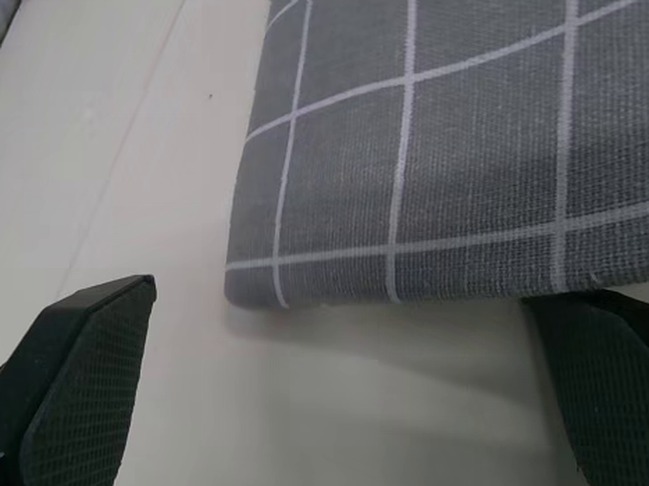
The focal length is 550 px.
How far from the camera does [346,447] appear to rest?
0.113 meters

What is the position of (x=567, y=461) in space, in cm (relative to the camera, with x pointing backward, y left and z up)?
(-9.1, -4.0, -3.6)

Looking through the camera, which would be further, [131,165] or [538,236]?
[131,165]

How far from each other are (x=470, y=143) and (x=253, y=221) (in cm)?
6.2

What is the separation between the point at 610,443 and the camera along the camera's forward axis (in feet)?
0.249

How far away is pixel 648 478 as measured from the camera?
69 millimetres

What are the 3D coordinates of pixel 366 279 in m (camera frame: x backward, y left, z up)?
(-0.107, -0.008, -0.007)

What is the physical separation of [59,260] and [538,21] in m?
0.208

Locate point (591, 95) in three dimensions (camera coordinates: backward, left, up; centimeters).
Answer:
(-8.3, -3.9, 2.2)

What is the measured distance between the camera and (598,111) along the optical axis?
0.267 feet

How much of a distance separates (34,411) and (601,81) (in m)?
0.087

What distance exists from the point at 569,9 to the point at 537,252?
0.132 feet

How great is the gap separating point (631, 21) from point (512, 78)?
0.018m

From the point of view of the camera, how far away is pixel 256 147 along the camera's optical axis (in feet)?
0.492

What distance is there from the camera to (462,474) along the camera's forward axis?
9.9cm

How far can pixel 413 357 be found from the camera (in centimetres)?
11.1

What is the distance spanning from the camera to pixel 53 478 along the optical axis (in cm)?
6.2

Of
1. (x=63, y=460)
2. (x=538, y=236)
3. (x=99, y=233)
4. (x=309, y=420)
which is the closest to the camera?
(x=63, y=460)

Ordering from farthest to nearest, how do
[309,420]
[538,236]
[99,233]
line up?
1. [99,233]
2. [309,420]
3. [538,236]

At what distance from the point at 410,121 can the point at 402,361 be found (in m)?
0.048

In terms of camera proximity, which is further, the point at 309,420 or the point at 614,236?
the point at 309,420

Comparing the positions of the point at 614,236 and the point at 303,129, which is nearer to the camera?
the point at 614,236

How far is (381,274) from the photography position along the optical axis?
104 millimetres
